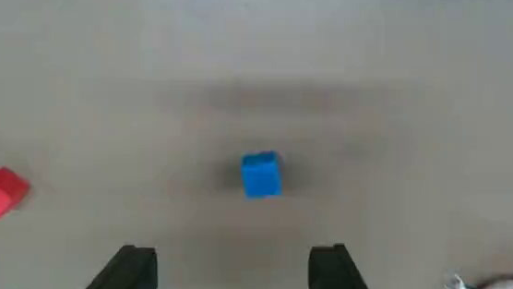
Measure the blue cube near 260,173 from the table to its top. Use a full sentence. As it sits, the blue cube near 260,173 is 3.4 centimeters tall.
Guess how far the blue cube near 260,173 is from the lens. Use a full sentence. The blue cube near 260,173 is at a depth of 36.0 centimeters.
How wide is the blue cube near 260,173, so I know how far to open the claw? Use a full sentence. The real width of the blue cube near 260,173 is roughly 3.9 centimeters.
